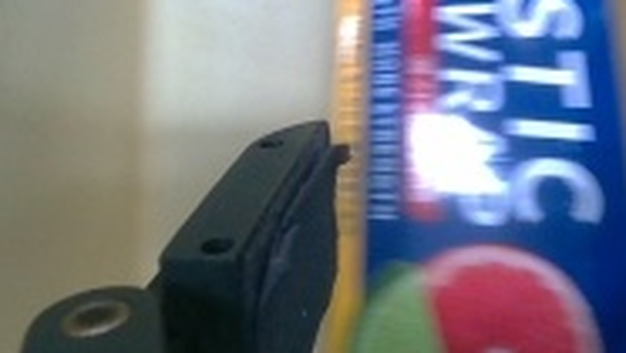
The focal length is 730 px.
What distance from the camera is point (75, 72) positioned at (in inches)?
7.95

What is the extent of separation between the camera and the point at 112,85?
234 millimetres

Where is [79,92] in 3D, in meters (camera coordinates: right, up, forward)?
(-0.059, 0.022, 0.204)

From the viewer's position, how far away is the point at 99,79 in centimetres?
21.9

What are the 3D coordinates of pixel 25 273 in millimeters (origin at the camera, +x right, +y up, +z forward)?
(-62, -21, 179)

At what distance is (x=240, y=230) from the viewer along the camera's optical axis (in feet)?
0.25

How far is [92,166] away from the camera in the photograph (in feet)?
0.72

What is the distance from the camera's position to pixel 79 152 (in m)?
0.21

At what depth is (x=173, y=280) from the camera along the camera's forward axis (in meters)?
0.07

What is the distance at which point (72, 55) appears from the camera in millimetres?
200

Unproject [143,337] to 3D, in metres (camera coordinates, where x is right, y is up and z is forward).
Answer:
(-0.014, -0.014, 0.068)

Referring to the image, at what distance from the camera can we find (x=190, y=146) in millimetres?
261
